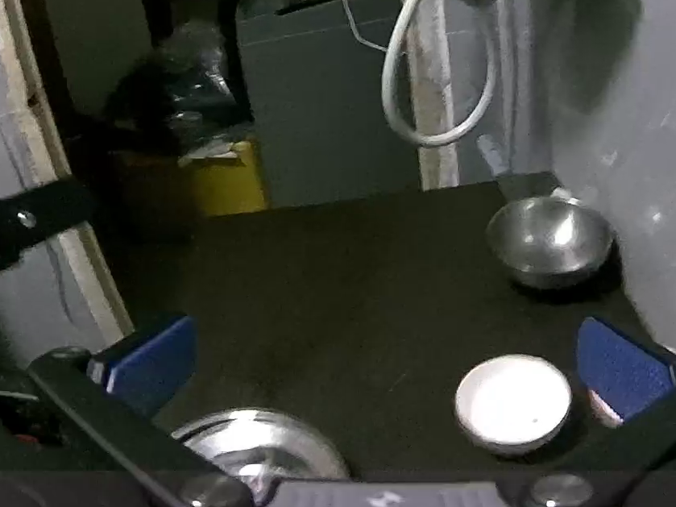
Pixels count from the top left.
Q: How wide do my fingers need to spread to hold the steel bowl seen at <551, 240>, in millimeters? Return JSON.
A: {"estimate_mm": 119}
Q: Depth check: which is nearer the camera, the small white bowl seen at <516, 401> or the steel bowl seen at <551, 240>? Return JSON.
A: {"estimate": "small white bowl"}
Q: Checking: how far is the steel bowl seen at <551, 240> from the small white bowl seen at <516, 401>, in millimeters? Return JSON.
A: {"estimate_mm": 210}
